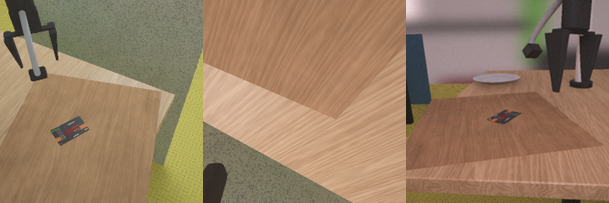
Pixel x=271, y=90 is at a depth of 21.2cm.
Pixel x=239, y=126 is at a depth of 25.6cm.
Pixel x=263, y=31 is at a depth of 17.3cm.
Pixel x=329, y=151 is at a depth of 26.9cm.
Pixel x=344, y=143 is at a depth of 25.6cm.
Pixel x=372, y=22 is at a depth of 15.9cm.
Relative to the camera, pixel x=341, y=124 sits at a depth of 23.5cm.
